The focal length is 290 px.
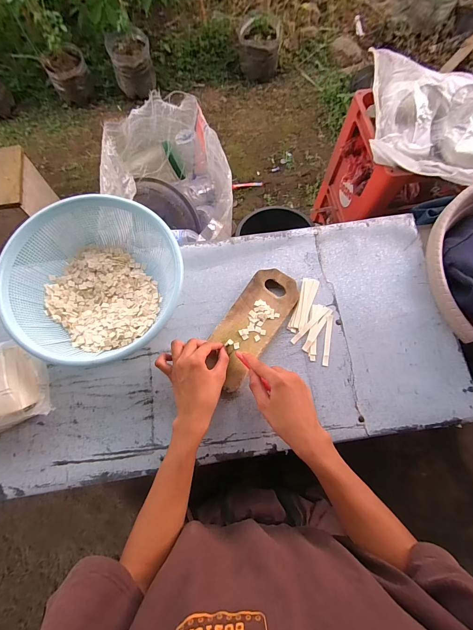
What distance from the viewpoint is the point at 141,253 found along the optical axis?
0.561m

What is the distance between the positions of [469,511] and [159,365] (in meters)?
1.385

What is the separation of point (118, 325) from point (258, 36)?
6.949 feet

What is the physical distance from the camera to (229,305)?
540 mm

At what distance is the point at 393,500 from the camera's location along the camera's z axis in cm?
106.1

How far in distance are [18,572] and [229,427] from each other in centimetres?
125.1

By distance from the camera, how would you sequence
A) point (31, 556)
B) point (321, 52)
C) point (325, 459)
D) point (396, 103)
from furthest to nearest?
point (321, 52), point (31, 556), point (396, 103), point (325, 459)

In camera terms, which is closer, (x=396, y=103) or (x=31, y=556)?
(x=396, y=103)

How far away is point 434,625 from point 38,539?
1385 millimetres

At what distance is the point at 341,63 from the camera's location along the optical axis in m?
1.987

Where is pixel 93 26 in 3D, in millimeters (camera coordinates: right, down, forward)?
(-919, -1828, 2053)

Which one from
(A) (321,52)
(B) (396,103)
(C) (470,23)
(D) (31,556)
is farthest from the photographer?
(A) (321,52)

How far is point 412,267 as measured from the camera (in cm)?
55.8

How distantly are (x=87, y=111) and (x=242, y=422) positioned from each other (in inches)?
94.85

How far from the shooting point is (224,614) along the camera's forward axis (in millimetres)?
209

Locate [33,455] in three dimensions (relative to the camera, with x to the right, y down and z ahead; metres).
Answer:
(-0.334, 0.234, 0.447)

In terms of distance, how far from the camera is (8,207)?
1.124 m

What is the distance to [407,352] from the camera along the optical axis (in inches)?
19.84

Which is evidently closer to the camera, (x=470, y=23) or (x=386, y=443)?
(x=386, y=443)

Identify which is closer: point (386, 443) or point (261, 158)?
point (386, 443)

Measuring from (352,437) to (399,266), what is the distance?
0.334 metres

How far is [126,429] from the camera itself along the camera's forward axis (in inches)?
18.11

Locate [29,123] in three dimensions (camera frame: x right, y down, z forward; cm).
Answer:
(-134.8, -122.1, 200.9)
